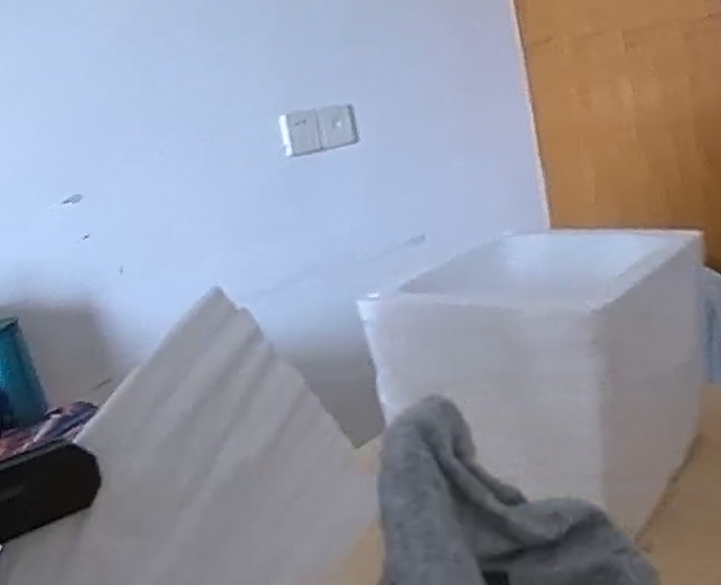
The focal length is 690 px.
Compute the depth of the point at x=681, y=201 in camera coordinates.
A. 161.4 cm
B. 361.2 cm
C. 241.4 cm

A

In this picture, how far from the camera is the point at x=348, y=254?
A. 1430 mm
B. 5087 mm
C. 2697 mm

A

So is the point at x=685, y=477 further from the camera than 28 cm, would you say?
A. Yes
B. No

A

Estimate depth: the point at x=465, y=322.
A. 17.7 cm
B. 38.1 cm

B

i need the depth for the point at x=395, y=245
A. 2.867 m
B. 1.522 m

B

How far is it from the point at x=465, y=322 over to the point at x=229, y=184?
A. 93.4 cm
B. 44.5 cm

A

